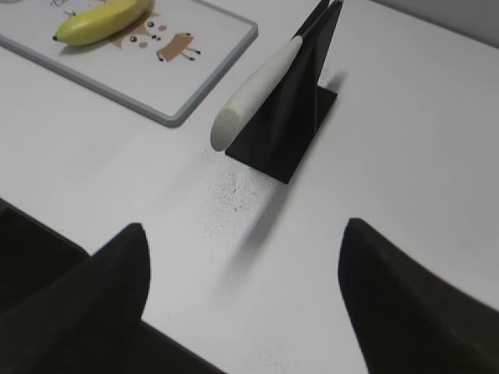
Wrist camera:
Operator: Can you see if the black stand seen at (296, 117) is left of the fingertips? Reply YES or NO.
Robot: NO
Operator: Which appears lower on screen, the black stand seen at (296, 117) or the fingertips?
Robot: the fingertips
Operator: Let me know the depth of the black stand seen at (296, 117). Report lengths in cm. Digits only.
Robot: 43.5
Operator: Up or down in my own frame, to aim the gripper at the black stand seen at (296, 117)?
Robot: down
